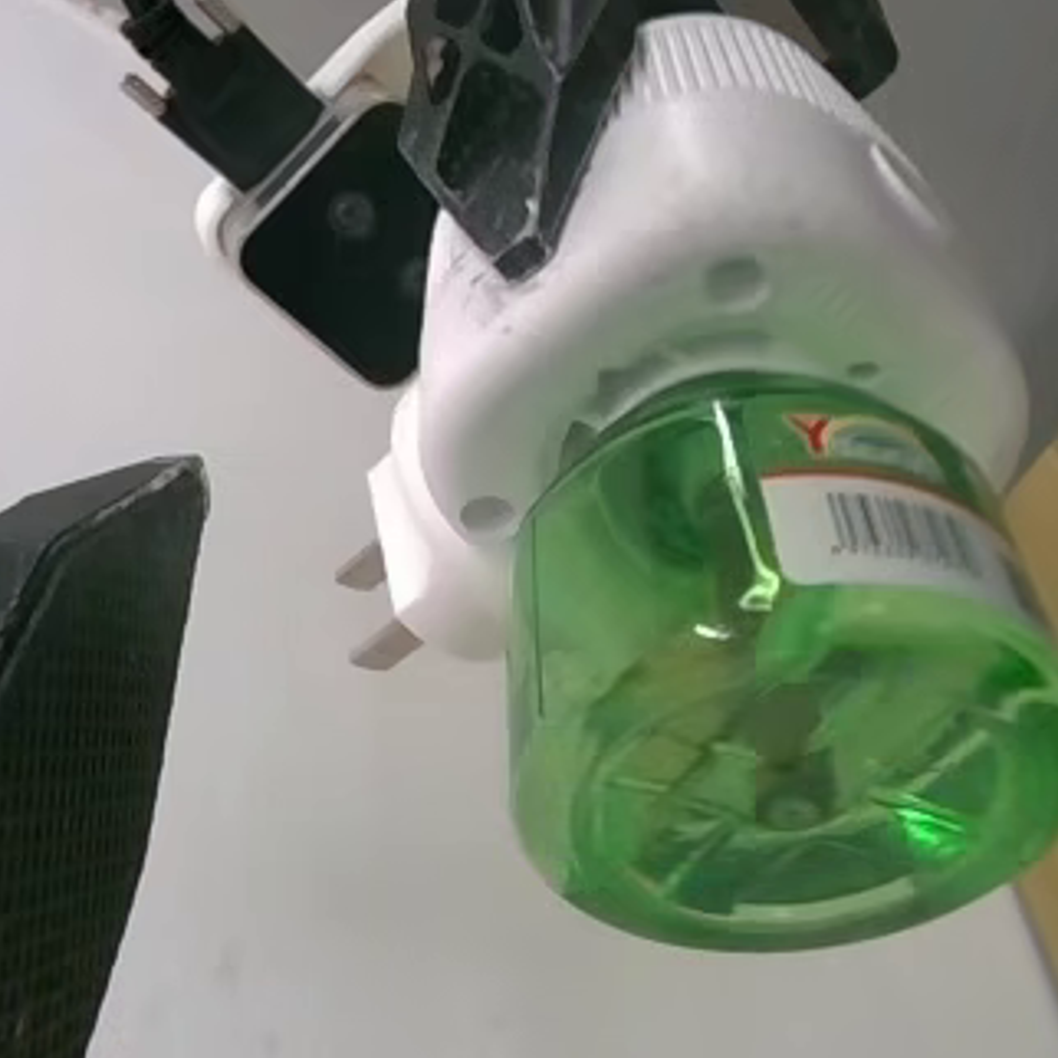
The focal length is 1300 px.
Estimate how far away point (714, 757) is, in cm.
9.9
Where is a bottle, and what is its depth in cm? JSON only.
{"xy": [806, 668], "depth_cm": 9.3}
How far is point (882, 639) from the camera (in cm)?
9.2
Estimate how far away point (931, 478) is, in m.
0.103
